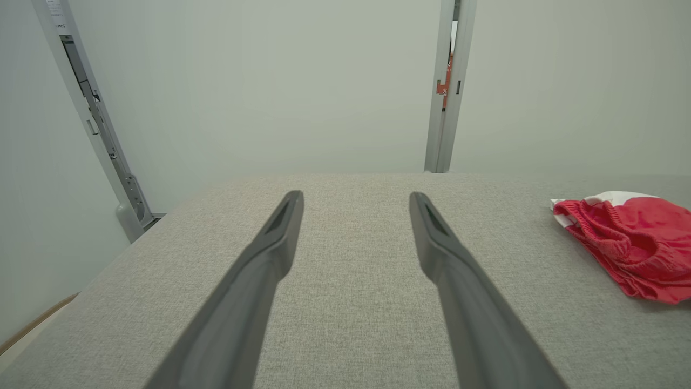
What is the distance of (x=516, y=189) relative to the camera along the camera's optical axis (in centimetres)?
42.1

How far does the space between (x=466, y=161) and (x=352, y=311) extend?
0.687 meters

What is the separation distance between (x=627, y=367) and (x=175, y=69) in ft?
3.244

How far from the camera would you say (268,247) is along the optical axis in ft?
0.254

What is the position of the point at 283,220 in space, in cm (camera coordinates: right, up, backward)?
(-2.1, -1.2, -9.0)

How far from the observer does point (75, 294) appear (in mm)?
545

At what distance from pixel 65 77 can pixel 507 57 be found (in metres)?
1.013

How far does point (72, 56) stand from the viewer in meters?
0.698

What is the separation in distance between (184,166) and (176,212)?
0.513 metres

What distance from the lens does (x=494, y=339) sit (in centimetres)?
5.6

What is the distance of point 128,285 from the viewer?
0.283 m

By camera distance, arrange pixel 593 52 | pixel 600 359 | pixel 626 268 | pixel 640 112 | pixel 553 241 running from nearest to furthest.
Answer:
1. pixel 600 359
2. pixel 626 268
3. pixel 553 241
4. pixel 593 52
5. pixel 640 112

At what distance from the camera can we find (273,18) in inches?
25.60

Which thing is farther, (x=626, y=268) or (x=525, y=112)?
(x=525, y=112)

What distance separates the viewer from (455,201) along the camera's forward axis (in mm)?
391

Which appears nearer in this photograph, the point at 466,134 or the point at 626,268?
the point at 626,268

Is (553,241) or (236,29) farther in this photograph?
(236,29)

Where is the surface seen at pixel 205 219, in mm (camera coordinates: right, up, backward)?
(-210, -49, -392)

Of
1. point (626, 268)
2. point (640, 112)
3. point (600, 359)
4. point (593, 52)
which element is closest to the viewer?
point (600, 359)

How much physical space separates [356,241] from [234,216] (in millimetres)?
191

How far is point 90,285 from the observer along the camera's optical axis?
0.962ft

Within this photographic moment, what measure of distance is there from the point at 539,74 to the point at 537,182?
1.306ft

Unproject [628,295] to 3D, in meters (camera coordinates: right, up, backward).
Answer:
(0.264, -0.102, -0.232)
